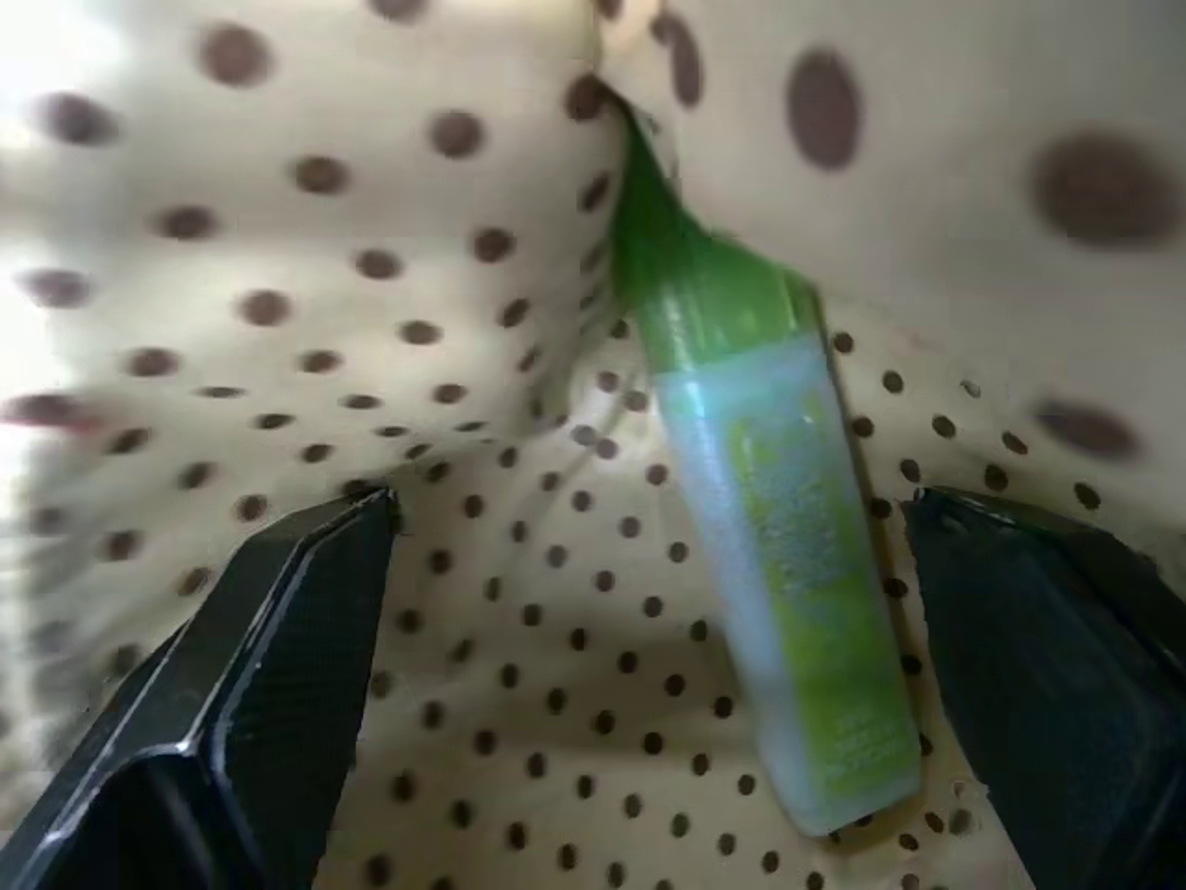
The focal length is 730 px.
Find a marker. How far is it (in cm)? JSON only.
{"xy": [771, 555], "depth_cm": 10.3}
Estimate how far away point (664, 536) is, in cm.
11.6
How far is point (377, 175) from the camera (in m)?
0.067
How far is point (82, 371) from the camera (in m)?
0.071
